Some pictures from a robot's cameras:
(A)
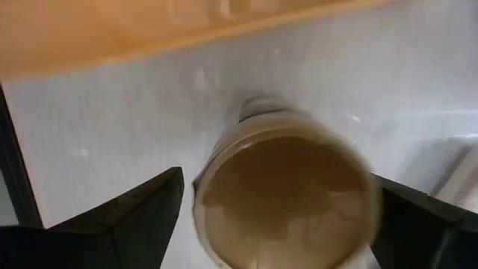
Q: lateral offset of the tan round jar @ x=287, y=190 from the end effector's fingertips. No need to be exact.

5 millimetres right.

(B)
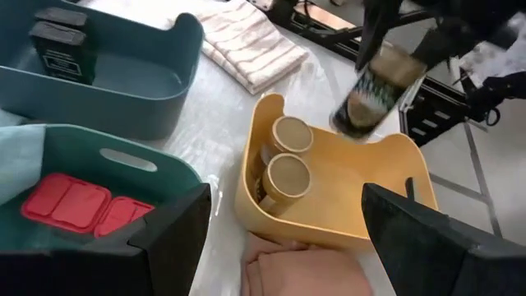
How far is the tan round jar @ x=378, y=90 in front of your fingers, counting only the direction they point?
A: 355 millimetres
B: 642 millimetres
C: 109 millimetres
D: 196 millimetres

D: 196 millimetres

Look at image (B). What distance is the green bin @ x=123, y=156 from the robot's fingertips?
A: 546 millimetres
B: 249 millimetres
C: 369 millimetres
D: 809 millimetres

B: 249 millimetres

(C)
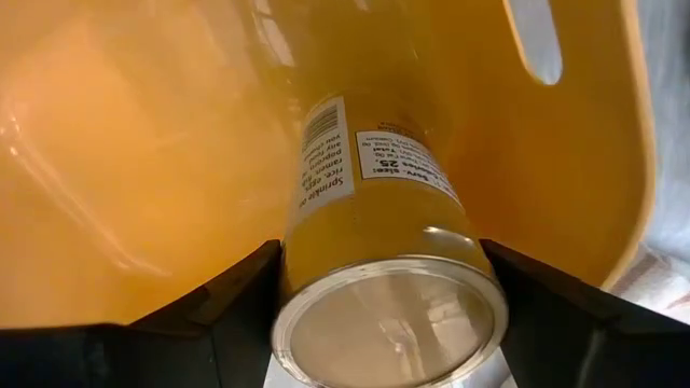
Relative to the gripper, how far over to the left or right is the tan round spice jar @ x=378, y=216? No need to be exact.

3 millimetres left.

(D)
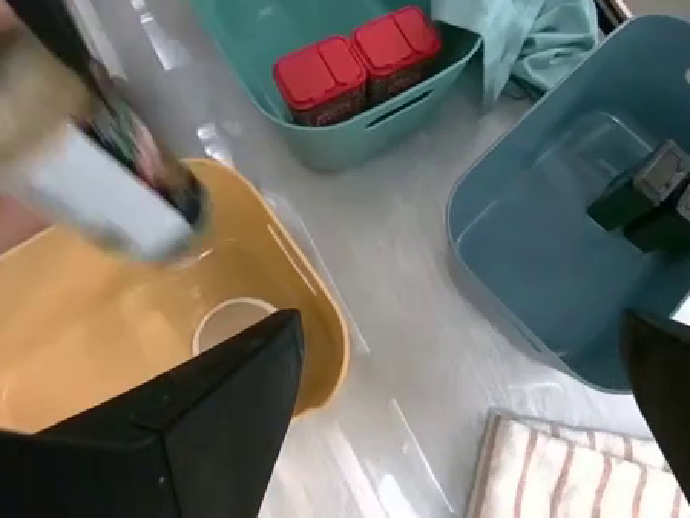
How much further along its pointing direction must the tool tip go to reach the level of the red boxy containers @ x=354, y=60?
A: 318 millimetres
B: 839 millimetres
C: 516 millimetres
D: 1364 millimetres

A: 318 millimetres

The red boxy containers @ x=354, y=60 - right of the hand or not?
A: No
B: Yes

A: No

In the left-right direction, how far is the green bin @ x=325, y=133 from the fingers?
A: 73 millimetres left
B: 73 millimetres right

A: 73 millimetres left

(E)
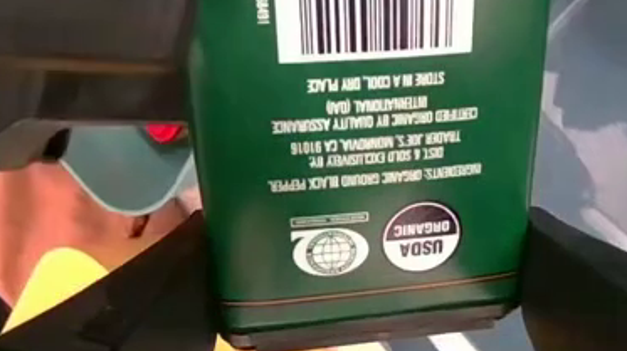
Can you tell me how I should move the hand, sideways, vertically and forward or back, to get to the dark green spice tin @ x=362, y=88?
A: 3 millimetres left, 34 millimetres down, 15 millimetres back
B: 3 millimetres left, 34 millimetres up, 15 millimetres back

B: 3 millimetres left, 34 millimetres up, 15 millimetres back

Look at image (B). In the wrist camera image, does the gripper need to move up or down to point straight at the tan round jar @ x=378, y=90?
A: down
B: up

B: up

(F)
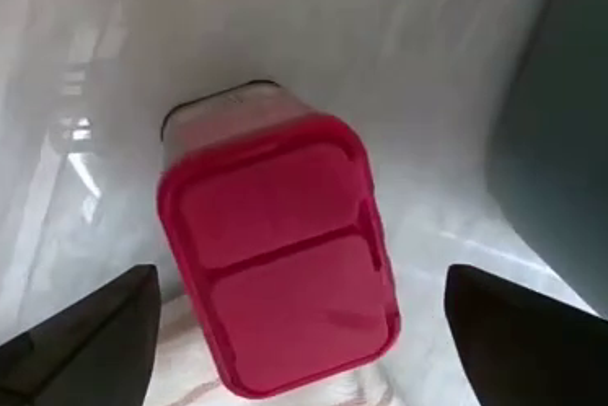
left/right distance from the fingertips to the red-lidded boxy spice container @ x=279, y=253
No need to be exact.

6 millimetres left.

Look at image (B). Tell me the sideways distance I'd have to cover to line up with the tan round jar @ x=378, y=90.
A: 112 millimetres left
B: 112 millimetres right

B: 112 millimetres right

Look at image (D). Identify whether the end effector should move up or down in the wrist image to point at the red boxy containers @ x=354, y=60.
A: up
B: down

A: up

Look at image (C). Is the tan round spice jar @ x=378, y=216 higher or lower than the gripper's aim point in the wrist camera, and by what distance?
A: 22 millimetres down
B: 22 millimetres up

B: 22 millimetres up

